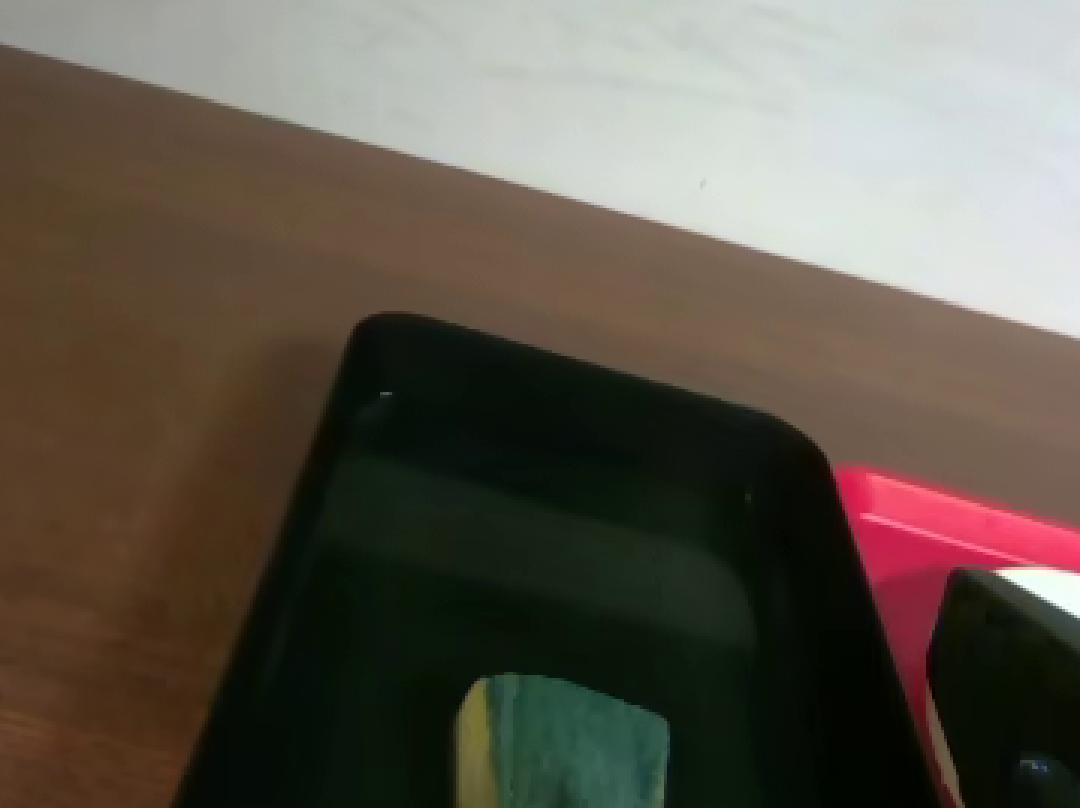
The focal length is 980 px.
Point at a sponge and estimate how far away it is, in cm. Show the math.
Position in the image: (562, 749)
Opposite edges: (457, 747), (668, 747)
Apparent size = 668 - 457 = 211 px
True size: about 5.6 cm
Distance = focal length * true size / apparent size = 980 * 5.6 / 211 = 26.0 cm
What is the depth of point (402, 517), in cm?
34.5
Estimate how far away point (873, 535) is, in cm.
41.0
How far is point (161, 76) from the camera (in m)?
0.606
